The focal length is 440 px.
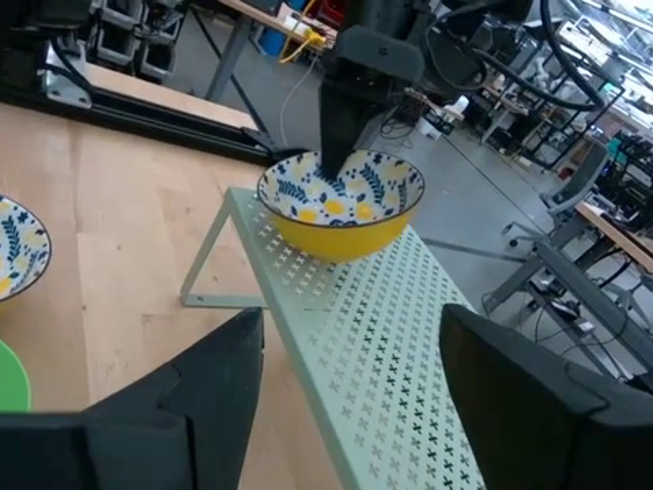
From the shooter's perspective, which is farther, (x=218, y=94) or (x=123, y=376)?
(x=218, y=94)

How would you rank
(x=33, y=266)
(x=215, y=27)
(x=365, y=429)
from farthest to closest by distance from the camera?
(x=215, y=27)
(x=33, y=266)
(x=365, y=429)

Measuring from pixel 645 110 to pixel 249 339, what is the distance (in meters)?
5.328

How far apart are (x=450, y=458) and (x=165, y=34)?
2129 millimetres

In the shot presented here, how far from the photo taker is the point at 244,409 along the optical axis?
85 mm

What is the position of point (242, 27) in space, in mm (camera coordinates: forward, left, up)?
(2259, 436, 1123)

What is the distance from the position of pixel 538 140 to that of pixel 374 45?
18.294 feet

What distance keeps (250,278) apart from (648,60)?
5216 millimetres

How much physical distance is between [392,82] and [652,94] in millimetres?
5117

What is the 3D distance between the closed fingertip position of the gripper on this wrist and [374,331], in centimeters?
20.4

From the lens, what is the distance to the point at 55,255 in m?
0.378

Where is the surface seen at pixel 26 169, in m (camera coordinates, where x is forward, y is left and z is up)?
(0.434, 0.308, 0.077)

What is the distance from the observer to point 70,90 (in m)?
0.534

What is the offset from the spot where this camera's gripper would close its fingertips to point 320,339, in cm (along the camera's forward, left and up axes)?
(16.2, 0.9, -3.9)

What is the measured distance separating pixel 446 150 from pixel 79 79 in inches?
191.14

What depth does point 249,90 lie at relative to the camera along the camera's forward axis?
10.581 feet

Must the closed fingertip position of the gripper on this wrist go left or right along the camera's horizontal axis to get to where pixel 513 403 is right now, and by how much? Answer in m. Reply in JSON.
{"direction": "right", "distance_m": 0.026}

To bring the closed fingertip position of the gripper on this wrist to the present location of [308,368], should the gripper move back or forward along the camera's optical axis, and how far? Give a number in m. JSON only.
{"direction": "forward", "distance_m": 0.140}

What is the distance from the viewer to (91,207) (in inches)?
17.45

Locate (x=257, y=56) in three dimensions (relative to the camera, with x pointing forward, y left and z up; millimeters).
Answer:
(3963, 627, 1706)

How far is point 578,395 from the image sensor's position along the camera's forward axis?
6.4 centimetres

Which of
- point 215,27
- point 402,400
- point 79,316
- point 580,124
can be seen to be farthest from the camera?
point 580,124

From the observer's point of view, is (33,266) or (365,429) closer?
(365,429)

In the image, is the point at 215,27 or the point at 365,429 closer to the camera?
the point at 365,429

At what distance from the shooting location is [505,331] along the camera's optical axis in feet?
0.297

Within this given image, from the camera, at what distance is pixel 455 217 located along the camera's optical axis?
357.2cm

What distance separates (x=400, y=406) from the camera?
266mm
